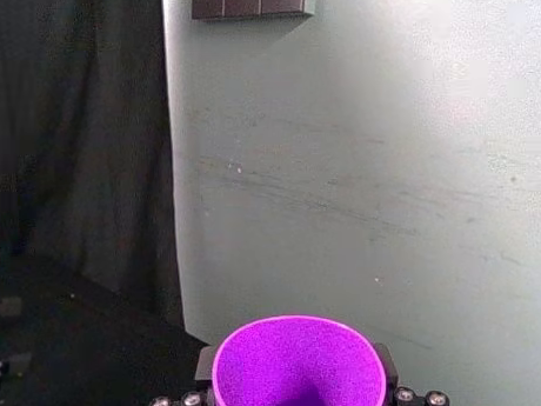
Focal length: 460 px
The spot at (172, 272) or the dark curtain at (17, 87), farther from camera?
=> The spot at (172, 272).
Depth reading at the spot at (304, 185)? (Unit: centimeters)
=> About 85.3 centimetres.
What's the camera's distance to the spot at (87, 339)? (Unit: centimeters)
=> About 63.4 centimetres.
Tell me the distance between the camera and the spot at (358, 166). (Unit: centimeters)
=> About 78.1 centimetres.
